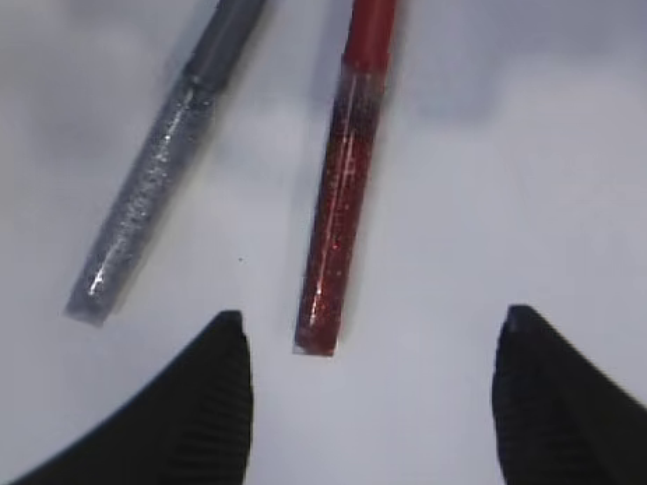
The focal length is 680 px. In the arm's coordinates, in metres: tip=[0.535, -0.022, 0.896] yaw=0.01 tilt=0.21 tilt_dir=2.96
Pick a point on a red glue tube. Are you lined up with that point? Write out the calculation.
Red glue tube: pixel (347, 154)
Spot straight below the gripper: (429, 146)
Offset right in the image: about -0.024 m
Offset up in the image: about -0.001 m
Image right, in the arm's axes = (cos(yaw), sin(yaw)) = (cos(0.01), sin(0.01)) = (1.000, 0.010)
Image up, in the arm's axes = (-sin(yaw), cos(yaw)) = (-0.010, 1.000)
Move = offset right * image right + offset up * image up = -0.024 * (1.000, 0.010) + (-0.001) * (-0.010, 1.000) = (-0.024, -0.001) m
New position = tip + move = (0.535, -0.022) + (-0.024, -0.001) = (0.511, -0.023) m
Length of the move = sqrt((-0.024)^2 + (-0.001)^2) = 0.024 m
Lined up (within 0.02 m)? 0.024 >= 0.02, so no
